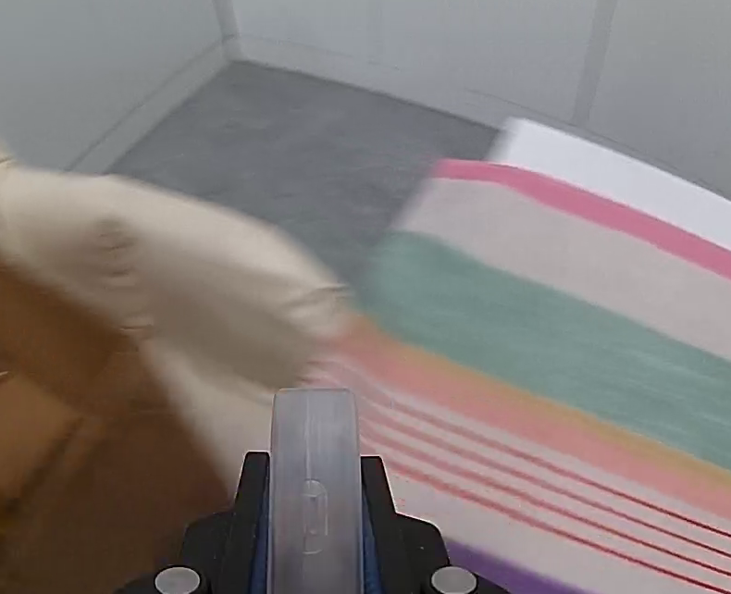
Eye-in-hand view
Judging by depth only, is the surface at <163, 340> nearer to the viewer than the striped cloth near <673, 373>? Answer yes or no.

no

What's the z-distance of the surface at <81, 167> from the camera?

Maybe 109.1 cm.

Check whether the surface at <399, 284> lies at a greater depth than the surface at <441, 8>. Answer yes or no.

no

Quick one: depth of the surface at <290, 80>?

Roughly 131.4 cm from the viewpoint.

